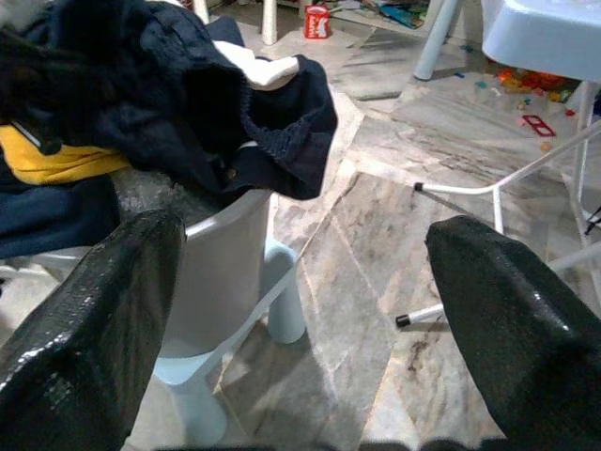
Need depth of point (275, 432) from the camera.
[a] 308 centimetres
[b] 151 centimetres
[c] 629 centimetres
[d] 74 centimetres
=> d
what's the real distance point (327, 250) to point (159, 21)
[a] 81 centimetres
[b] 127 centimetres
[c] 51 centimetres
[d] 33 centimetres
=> a
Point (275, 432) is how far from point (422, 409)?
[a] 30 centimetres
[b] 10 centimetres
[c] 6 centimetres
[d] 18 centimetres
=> a
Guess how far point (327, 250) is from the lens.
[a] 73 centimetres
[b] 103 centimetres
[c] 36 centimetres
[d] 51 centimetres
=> b
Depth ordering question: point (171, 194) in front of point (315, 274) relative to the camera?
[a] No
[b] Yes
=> b
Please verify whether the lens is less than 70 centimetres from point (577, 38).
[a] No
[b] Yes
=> b
